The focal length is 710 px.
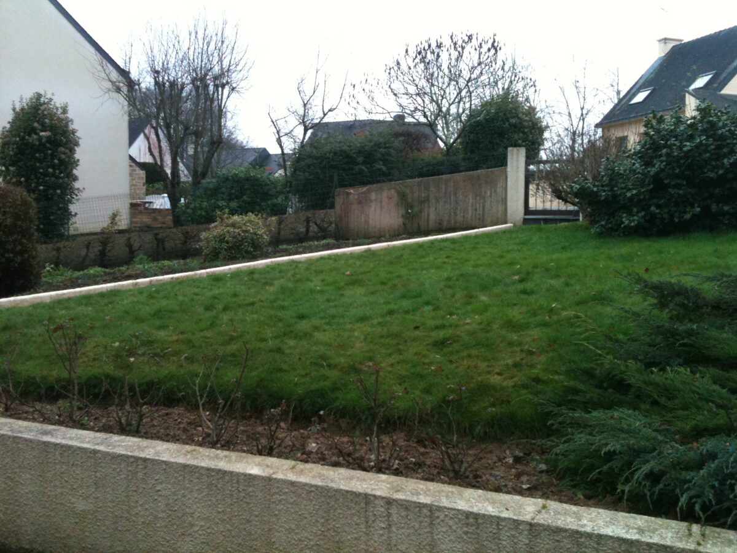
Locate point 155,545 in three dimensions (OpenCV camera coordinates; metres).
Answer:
(-1.08, 1.36, 3.57)

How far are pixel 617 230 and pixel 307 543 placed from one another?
7437 millimetres

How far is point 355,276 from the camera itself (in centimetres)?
848

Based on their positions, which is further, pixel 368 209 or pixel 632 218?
pixel 368 209

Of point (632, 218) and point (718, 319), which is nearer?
point (718, 319)

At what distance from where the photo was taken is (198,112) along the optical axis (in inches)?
817

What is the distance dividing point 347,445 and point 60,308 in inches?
203

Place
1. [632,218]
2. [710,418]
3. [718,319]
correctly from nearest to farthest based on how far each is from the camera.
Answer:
[710,418] → [718,319] → [632,218]

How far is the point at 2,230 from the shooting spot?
10.4 meters

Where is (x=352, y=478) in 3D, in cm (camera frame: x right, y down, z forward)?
(-8, 94, 328)

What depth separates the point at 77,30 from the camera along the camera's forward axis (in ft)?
71.2

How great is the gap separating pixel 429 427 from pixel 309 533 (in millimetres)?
1434

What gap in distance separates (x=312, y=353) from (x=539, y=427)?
204cm

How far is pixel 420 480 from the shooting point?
3.39 meters

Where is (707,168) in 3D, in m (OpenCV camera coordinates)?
(4.31, -1.38, 8.95)

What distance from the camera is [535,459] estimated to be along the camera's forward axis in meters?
4.14

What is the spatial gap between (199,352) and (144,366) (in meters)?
0.46

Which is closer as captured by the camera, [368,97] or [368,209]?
[368,209]

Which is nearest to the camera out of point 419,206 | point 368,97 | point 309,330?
point 309,330

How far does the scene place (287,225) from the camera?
15.6 m

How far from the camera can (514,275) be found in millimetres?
7633

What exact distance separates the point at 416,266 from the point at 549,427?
460 cm

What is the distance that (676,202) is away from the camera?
358 inches
